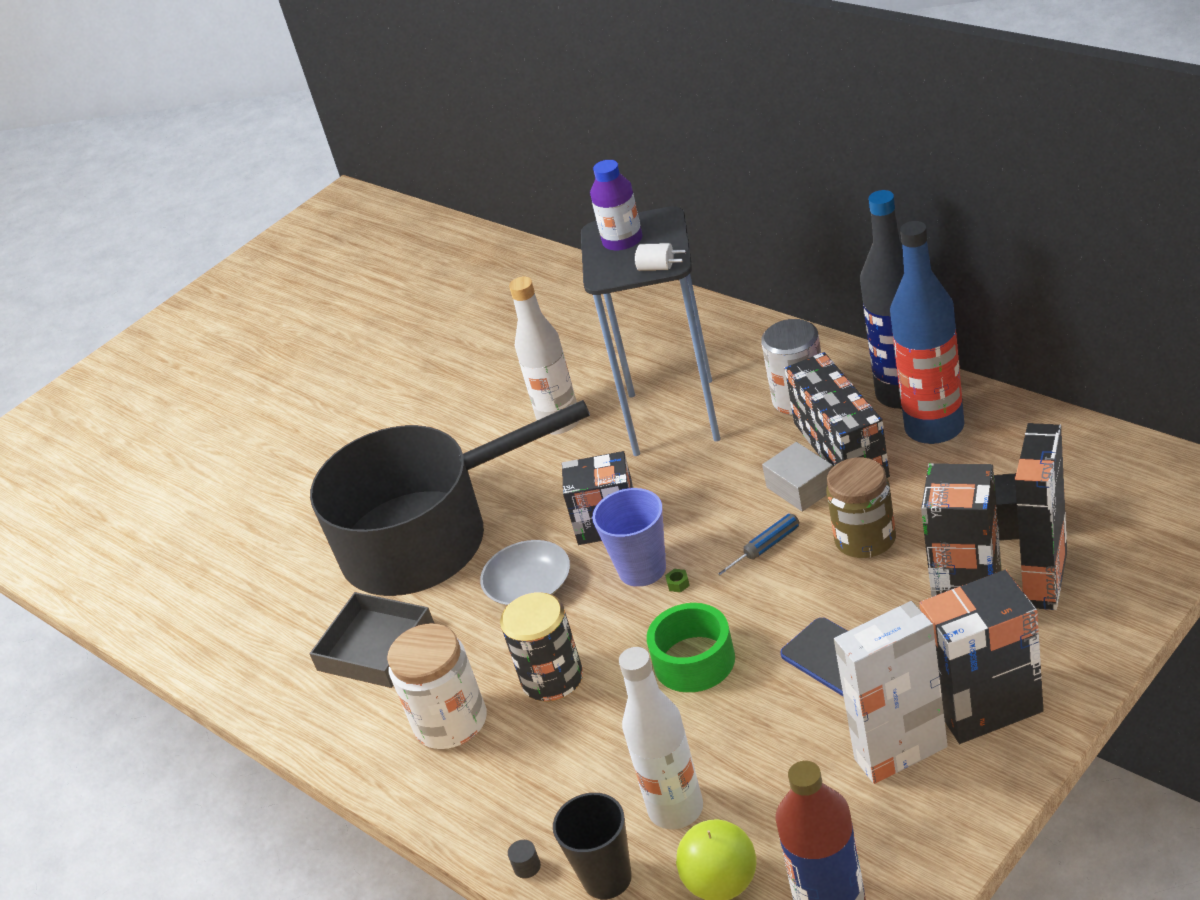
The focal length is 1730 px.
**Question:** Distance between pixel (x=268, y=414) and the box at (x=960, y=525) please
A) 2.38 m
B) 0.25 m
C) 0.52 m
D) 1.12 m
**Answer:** D

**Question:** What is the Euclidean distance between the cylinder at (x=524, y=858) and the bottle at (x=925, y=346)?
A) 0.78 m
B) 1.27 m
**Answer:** A

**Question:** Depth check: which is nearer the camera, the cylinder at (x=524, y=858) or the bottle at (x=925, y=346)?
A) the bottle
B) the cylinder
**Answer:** B

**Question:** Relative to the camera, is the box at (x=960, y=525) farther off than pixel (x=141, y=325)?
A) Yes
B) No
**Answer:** B

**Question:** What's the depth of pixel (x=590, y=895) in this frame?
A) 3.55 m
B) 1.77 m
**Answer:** B

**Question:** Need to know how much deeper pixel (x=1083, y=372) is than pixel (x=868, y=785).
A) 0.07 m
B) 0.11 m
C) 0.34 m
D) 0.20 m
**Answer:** C

